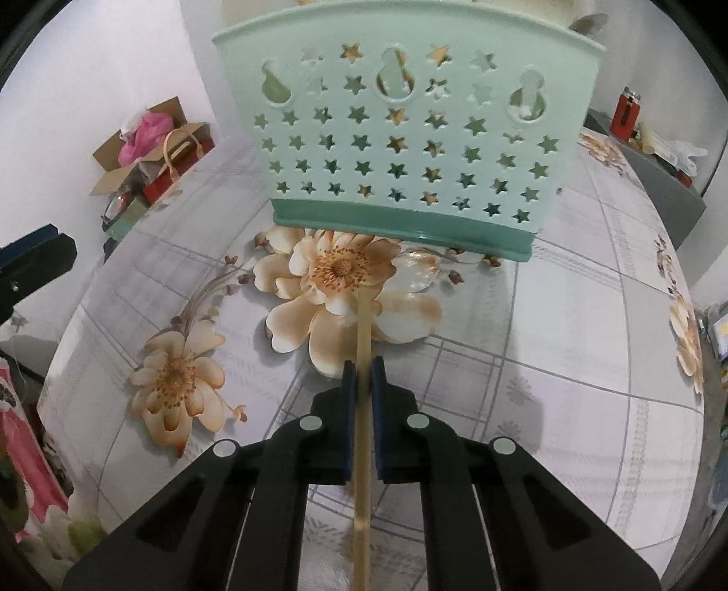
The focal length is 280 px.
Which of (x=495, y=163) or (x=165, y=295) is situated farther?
(x=165, y=295)

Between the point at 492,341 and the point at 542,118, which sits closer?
the point at 542,118

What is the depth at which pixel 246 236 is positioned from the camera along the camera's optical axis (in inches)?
7.68

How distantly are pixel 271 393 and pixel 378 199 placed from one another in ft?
0.408

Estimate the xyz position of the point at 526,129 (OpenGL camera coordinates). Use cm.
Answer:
(7.6, 7.8, -9.4)

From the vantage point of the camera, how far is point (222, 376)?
140mm

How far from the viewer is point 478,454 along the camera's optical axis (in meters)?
0.064

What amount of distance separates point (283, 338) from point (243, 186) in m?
0.169

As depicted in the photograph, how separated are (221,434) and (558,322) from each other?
0.662 ft

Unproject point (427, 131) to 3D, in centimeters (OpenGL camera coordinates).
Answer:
(3.2, 8.0, -11.3)

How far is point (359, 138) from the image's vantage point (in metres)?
0.127

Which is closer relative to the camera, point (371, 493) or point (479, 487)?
point (479, 487)

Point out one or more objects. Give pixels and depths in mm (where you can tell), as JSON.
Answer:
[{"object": "thin pale bamboo chopstick", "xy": [362, 409]}, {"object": "mint-green plastic utensil caddy", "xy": [404, 136], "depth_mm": 119}]

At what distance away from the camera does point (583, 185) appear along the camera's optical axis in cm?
21.0

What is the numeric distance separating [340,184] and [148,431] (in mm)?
195

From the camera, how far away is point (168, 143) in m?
0.722

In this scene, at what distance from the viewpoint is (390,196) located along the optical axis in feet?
0.509

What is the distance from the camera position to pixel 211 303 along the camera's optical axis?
0.166m
